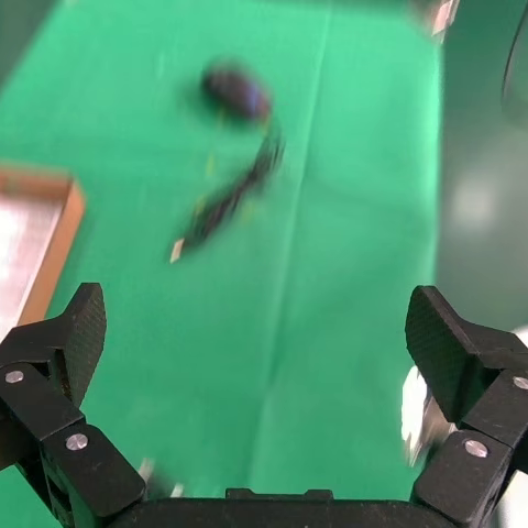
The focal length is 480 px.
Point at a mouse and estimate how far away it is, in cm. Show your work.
Pixel: (233, 88)
Endpoints: (207, 70), (269, 114)
Size in the image = sqrt((269 - 207)^2 + (114 - 70)^2) = 76 px
Real size: about 9.1 cm
Distance from the camera = focal length * real size / size in the image = 480 * 9.1 / 76 = 57.5 cm
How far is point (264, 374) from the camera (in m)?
0.45
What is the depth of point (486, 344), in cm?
12.1
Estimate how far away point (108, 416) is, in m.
0.44
